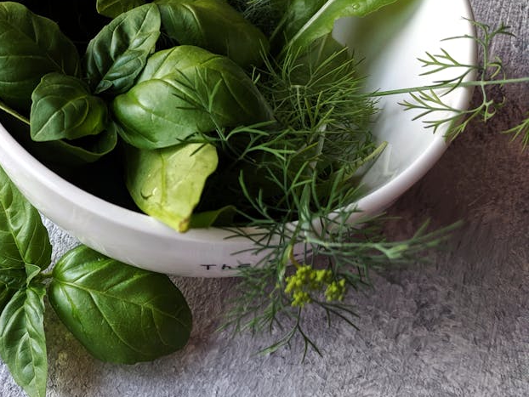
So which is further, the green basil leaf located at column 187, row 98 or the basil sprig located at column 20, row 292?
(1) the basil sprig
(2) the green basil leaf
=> 1
